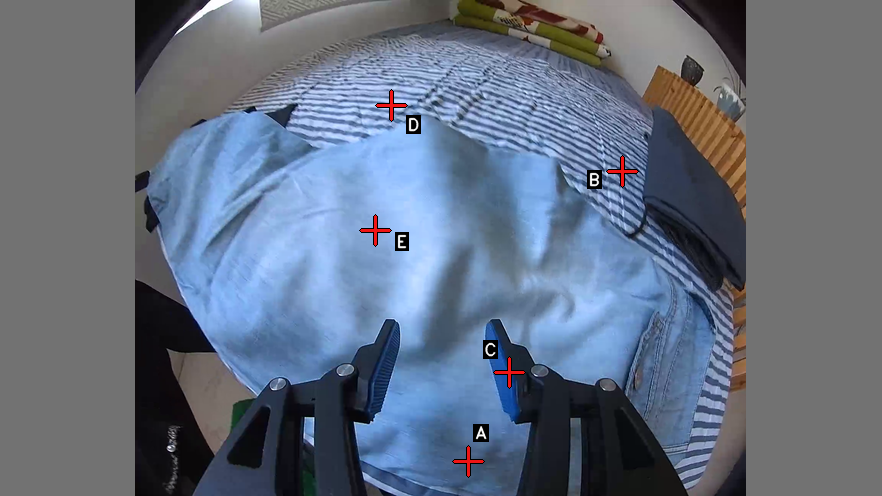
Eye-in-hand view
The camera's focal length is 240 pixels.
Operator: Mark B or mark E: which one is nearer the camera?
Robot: mark E
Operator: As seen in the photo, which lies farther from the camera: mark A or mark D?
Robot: mark D
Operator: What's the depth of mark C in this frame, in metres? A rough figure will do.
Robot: 0.08 m
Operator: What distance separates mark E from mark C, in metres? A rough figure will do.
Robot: 0.14 m
